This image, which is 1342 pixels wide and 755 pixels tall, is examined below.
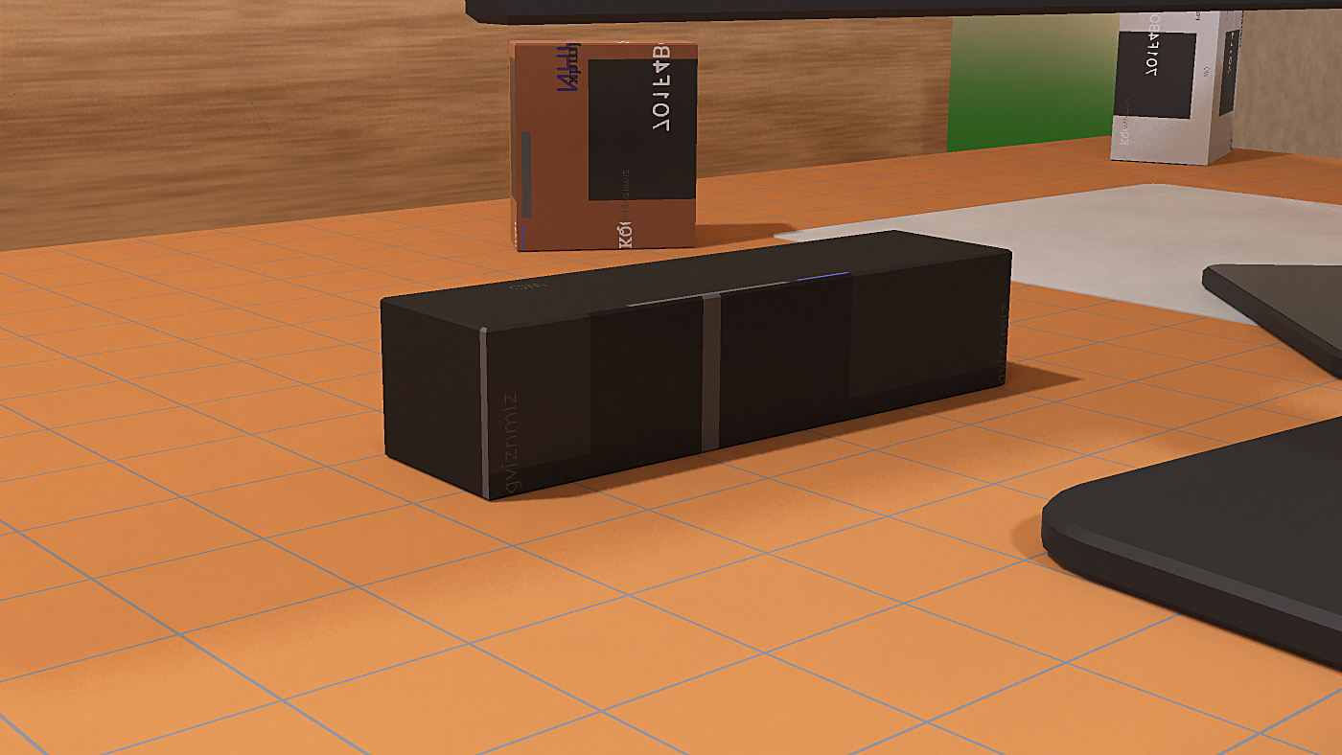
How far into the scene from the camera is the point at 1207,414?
47.9 centimetres

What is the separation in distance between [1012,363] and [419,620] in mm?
265

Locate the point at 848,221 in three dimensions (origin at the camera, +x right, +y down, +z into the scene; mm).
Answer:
(84, -74, 819)

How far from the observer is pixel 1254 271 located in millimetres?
648

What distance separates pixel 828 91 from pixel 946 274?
790mm

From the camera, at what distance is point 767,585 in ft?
1.14

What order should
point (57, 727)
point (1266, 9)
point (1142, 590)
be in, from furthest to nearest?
point (1142, 590), point (57, 727), point (1266, 9)

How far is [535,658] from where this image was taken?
1.015ft

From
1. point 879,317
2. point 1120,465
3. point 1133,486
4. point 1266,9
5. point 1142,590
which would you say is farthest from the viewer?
point 879,317

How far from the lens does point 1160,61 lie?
1.05 metres

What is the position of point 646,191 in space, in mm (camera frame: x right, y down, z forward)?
(-10, -79, 731)

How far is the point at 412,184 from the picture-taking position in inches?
40.54

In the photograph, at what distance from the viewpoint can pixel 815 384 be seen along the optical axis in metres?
0.46

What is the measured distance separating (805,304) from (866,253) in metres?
0.05

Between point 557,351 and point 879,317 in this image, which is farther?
point 879,317

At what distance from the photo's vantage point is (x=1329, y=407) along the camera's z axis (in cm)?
48.7

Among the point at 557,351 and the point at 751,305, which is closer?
the point at 557,351

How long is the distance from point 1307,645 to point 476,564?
161mm

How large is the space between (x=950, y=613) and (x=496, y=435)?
117 millimetres

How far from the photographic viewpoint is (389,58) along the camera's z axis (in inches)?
39.51

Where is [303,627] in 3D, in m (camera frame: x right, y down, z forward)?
(-0.068, 0.047, 0.323)

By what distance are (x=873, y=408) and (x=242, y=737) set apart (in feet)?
0.78
